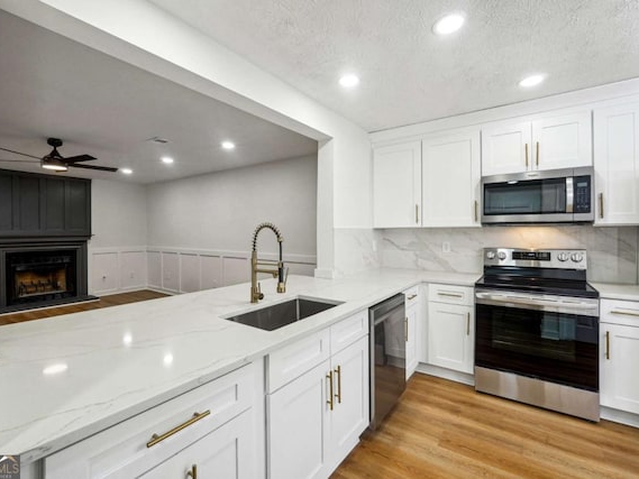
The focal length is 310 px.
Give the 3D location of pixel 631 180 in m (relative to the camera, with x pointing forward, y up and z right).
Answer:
(2.35, 0.43, 2.26)

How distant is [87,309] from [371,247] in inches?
202

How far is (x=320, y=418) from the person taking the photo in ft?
5.07

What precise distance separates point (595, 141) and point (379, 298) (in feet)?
6.80

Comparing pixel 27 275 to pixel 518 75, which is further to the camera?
pixel 27 275

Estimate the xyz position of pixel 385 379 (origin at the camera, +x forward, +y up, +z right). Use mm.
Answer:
(2132, -952, 447)

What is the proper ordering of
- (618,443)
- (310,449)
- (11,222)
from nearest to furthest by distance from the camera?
(310,449), (618,443), (11,222)

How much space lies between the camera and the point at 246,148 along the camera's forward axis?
4094 mm

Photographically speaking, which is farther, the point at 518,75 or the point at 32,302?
the point at 32,302

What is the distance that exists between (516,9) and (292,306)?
2094 millimetres

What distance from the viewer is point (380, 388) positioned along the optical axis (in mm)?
2068

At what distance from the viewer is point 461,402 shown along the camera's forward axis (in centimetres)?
250

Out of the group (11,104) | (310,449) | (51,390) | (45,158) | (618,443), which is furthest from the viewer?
(45,158)

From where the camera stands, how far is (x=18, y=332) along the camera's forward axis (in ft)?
4.20

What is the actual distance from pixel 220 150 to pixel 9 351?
3511 mm

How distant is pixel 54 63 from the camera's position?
1.98 meters

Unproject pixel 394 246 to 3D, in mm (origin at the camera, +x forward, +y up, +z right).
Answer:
(3667, -79, 872)

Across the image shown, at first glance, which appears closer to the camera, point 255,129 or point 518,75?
point 518,75

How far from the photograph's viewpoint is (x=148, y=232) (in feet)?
23.5

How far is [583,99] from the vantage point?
8.17ft

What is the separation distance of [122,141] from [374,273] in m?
3.40

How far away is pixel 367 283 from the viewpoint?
2623mm

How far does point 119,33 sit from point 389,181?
8.59 feet
